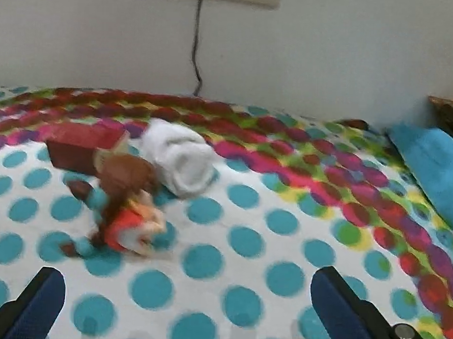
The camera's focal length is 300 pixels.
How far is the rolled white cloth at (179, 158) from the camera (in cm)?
21.5
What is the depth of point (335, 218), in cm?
19.9
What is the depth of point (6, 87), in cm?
35.4
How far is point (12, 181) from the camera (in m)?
0.209
